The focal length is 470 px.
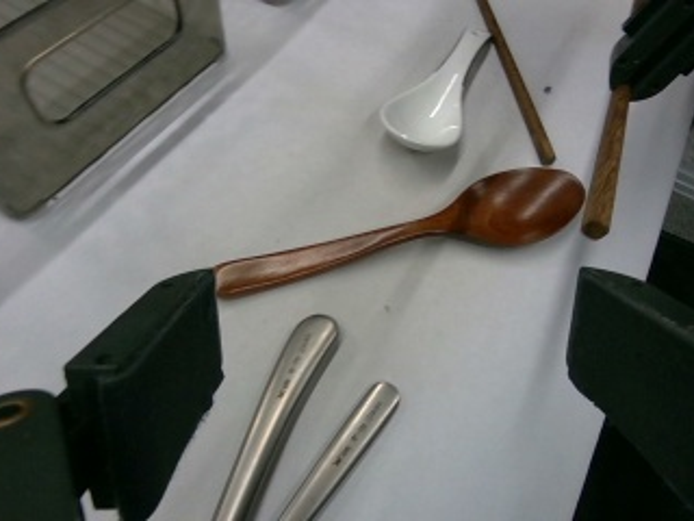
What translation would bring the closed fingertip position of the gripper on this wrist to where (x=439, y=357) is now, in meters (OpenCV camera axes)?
(0.027, 0.034, 0.088)

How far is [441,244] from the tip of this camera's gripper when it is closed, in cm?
12.1

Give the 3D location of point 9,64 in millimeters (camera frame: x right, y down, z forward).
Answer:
(-121, -71, 171)

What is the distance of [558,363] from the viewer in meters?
0.204

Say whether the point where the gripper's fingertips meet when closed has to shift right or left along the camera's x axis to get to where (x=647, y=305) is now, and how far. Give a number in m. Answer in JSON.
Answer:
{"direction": "right", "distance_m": 0.039}

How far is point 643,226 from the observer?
0.244 metres

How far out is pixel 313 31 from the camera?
29.5 cm

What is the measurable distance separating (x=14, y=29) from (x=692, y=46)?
0.251m

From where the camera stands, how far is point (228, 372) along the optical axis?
0.628 feet

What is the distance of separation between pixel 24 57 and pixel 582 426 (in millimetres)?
260

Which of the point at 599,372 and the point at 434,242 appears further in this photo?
the point at 434,242

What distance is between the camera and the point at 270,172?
0.240 metres

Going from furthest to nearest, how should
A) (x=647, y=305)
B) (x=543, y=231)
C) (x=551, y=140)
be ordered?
1. (x=551, y=140)
2. (x=543, y=231)
3. (x=647, y=305)

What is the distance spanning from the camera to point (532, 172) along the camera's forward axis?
9.11 inches

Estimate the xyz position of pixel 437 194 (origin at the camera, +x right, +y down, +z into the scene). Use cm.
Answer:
(4.7, -3.4, 24.3)

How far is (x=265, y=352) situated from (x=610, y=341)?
0.461ft

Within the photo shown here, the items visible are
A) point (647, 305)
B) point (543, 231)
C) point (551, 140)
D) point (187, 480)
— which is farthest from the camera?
point (551, 140)

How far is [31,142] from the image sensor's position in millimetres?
196

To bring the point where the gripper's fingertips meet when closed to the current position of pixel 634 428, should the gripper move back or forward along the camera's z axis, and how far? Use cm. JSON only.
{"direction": "back", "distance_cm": 3.3}

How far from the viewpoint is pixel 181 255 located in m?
0.214

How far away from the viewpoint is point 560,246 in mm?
233

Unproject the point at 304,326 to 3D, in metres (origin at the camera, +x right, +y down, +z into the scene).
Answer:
(-0.018, 0.028, 0.198)

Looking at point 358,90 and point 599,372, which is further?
point 358,90

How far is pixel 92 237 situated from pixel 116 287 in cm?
2.9

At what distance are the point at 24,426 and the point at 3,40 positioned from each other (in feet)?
0.533

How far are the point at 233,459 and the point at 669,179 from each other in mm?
270
